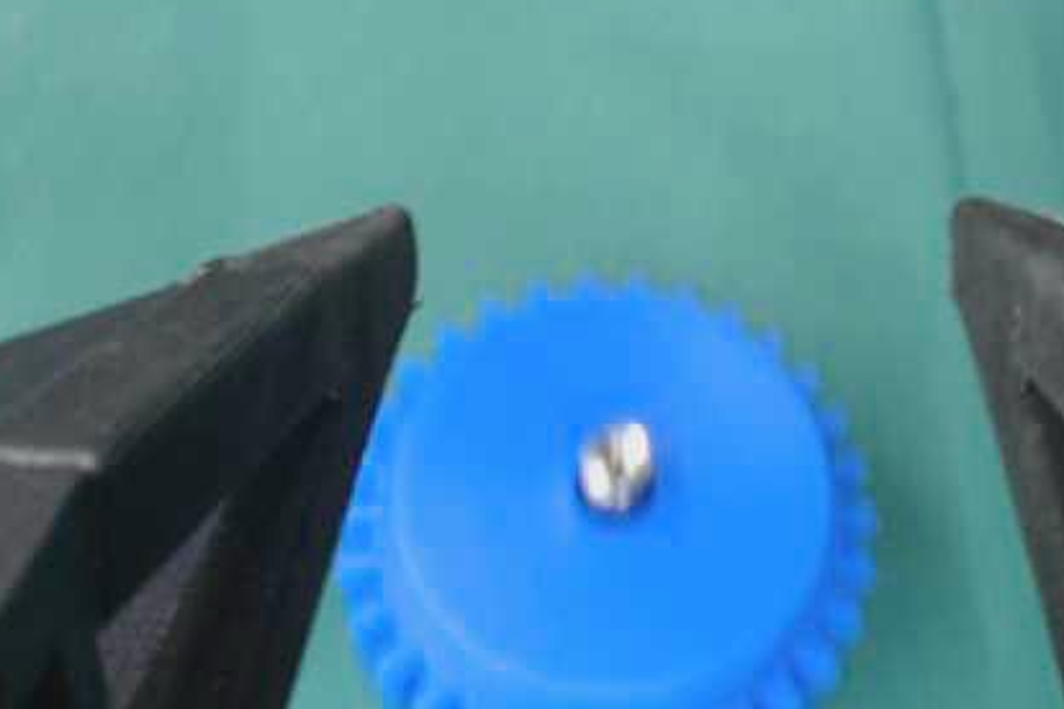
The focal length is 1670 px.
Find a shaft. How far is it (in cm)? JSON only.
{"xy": [615, 468], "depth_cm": 26.1}
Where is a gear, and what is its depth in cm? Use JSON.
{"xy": [494, 561], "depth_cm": 25.5}
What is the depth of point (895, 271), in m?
0.33
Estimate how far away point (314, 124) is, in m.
0.34
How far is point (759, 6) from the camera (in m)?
0.36
